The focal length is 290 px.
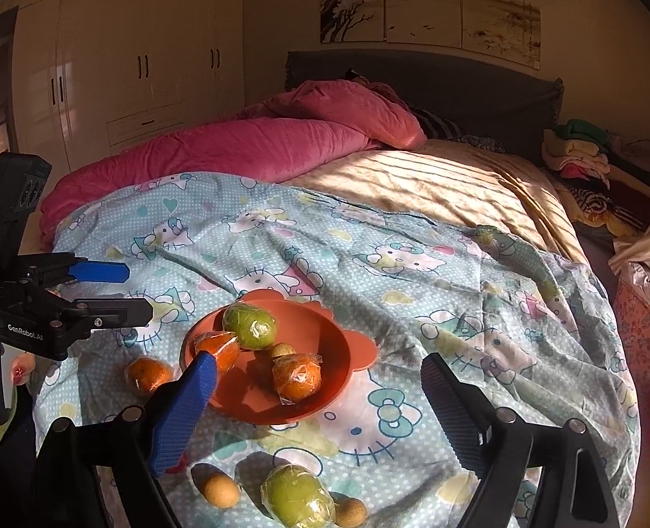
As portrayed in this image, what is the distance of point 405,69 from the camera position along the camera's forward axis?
1556 millimetres

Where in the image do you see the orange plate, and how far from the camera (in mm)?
(248,401), 205 mm

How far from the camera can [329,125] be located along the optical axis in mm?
818

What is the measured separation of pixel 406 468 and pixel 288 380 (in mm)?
110

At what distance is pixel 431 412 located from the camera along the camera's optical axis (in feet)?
0.614

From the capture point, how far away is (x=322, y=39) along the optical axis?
185.8cm

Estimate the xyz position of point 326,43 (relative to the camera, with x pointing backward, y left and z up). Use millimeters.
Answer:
(-1865, -27, 1861)

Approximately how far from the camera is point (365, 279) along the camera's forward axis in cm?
34.2

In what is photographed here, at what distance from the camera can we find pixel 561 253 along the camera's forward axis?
0.410m

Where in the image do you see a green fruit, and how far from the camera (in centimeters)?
(299,499), 12.4 centimeters

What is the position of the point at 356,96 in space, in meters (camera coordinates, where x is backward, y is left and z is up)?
(-0.886, -0.115, 0.599)

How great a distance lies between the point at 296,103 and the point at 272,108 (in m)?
0.168

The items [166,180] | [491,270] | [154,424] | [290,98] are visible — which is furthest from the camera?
[290,98]

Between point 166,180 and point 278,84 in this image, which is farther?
point 278,84

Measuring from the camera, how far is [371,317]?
269mm

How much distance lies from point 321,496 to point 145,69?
2.729 m

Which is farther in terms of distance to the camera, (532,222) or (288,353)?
(532,222)

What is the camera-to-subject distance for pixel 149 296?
1.003ft

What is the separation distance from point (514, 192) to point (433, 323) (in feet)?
2.278
